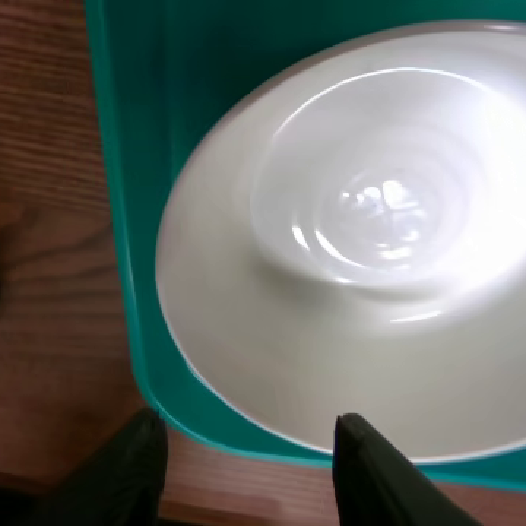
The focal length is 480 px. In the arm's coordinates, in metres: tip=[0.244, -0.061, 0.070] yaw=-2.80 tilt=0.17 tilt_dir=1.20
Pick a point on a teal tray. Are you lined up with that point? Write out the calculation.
Teal tray: at (186, 51)
Where the gripper would land: (269, 274)
Error right in the image ≈ -0.026 m
Error up in the image ≈ 0.058 m
Image right, in the arm's axes = (cos(yaw), sin(yaw)) = (cos(-2.80), sin(-2.80)) = (-0.942, -0.335)
Image up, in the arm's axes = (-sin(yaw), cos(yaw)) = (0.335, -0.942)
Move = error right × image right + error up × image up = -0.026 × (-0.942, -0.335) + 0.058 × (0.335, -0.942) = (0.044, -0.046) m
Target = tip + move = (0.244, -0.061) + (0.044, -0.046) = (0.288, -0.107) m
Distance to move = √(0.044² + (-0.046)²) = 0.064 m
Lined up (within 0.02 m)? 0.064 ≥ 0.02, so no
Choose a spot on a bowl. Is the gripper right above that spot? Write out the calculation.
Bowl: at (436, 249)
Where the gripper would land: (269, 274)
Error right in the image ≈ 0.049 m
Error up in the image ≈ 0.008 m
Image right, in the arm's axes = (cos(yaw), sin(yaw)) = (cos(-2.80), sin(-2.80)) = (-0.942, -0.335)
Image up, in the arm's axes = (-sin(yaw), cos(yaw)) = (0.335, -0.942)
Move = error right × image right + error up × image up = 0.049 × (-0.942, -0.335) + 0.008 × (0.335, -0.942) = (-0.043, -0.024) m
Target = tip + move = (0.244, -0.061) + (-0.043, -0.024) = (0.201, -0.085) m
Distance to move = √((-0.043)² + (-0.024)²) = 0.049 m
Lined up (within 0.02 m)? 0.049 ≥ 0.02, so no
